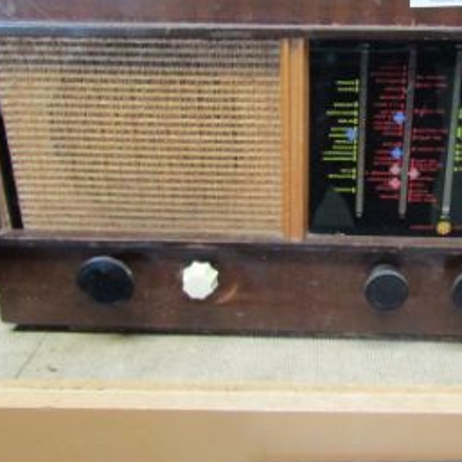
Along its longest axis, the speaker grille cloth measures 21 centimeters.
